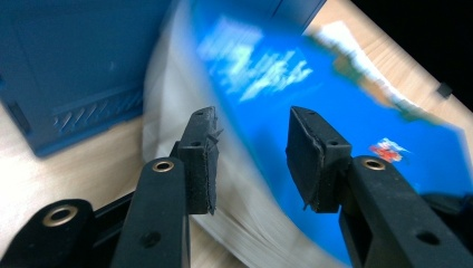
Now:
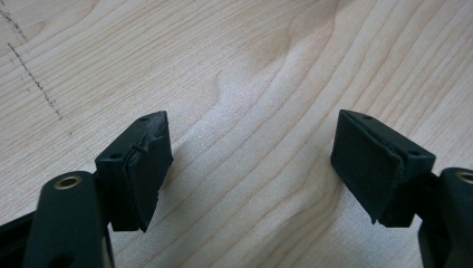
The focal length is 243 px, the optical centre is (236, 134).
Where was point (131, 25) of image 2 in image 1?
out of view
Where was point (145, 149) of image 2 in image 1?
on the gripper
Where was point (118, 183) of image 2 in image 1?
on the gripper
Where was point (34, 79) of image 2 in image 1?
out of view
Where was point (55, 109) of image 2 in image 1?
out of view
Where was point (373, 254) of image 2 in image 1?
out of view
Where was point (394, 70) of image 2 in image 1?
out of view
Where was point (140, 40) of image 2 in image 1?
out of view
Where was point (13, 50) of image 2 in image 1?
out of view
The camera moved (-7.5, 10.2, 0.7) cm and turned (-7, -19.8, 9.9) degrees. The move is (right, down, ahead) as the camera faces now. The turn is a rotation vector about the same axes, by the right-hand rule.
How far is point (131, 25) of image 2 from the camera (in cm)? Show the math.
Match in image 1: out of view, so can't triangulate
Depth ≈ 14.1 cm
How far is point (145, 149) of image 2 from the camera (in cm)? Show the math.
Match in image 1: it moves with the camera, so can't triangulate
Depth ≈ 7.3 cm
